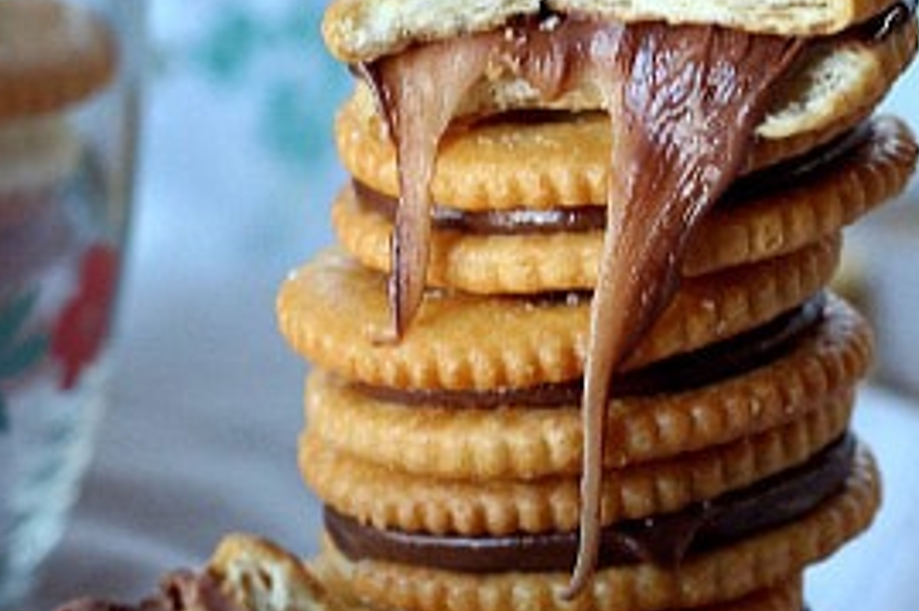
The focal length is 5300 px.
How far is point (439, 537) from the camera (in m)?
0.413
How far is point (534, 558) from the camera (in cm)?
41.1
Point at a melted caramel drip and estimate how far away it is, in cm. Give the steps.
Location: (647, 168)
Opposite edges: (572, 592), (620, 25)
Size in the image = √((620 − 572)² + (592 − 25)²) = 569 px
Physical size ≈ 4.2 cm
Depth = focal length × physical size / size in the image = 5300 × 4.2 / 569 = 39.1 cm
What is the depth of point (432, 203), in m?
0.402
